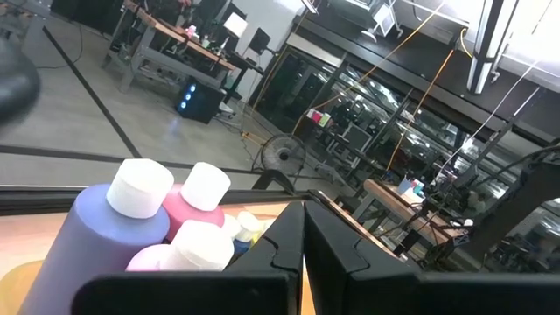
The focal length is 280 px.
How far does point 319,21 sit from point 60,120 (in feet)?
13.81

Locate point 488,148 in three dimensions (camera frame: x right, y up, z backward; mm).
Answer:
(2703, 156, -3666)

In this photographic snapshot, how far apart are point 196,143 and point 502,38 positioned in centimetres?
303.7

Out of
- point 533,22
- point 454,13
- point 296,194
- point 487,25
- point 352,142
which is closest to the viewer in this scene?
point 296,194

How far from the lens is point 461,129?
152.56 inches

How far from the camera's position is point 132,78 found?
3314 mm

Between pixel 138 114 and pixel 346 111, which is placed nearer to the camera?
pixel 138 114

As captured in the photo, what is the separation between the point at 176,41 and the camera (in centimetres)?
342.1

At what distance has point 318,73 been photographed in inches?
191.05

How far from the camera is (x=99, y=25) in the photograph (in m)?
3.70

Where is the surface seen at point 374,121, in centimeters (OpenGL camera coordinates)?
(143.6, 60.7, -440.8)

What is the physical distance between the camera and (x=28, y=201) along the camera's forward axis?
276 millimetres

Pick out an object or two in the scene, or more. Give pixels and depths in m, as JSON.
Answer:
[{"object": "bottles", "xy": [140, 232], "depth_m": 0.143}]

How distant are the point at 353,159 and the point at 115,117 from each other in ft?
10.80

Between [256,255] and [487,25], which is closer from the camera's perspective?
[256,255]

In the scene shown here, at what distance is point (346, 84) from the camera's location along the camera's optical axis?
4637 millimetres

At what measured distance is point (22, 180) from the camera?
1.42 metres

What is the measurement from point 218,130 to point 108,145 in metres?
1.99
